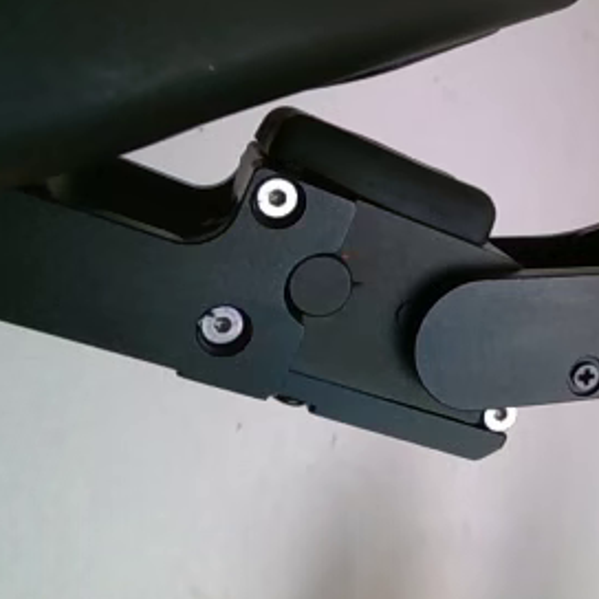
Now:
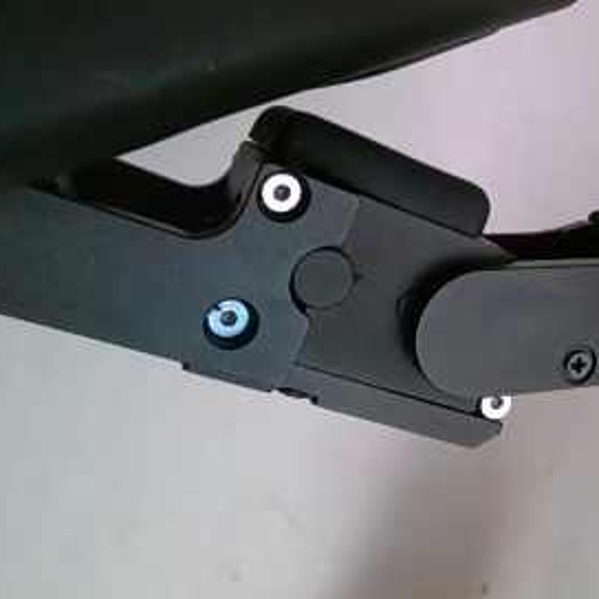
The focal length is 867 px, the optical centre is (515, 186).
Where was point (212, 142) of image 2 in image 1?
hidden
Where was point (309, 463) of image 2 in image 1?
[230, 550]
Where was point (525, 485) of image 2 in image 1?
[447, 543]
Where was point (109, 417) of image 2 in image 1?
[26, 531]
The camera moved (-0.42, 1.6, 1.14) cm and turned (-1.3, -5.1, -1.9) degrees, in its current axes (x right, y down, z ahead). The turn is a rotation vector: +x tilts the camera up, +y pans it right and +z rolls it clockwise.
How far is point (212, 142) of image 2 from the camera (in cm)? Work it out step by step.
In image 1: hidden, so can't triangulate
Estimated depth ≈ 19.0 cm
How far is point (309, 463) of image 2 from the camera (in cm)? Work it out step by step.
In image 1: (230, 550)
Lens distortion: small
With the camera's turn undone = (230, 550) rotated by (1.3, 5.1, 1.9) degrees = (304, 510)
Disparity in y = 510 - 463 = 47 px
Pixels from centre = 510 - 186 = 324 px
Depth = (focal length · move down - pixels from centre · move ahead) / disparity = (867 · 1.6 - 324 · 1.14) / 47 = (1387.2 - 369.36) / 47 = 1017.84 / 47 = 21.7 cm
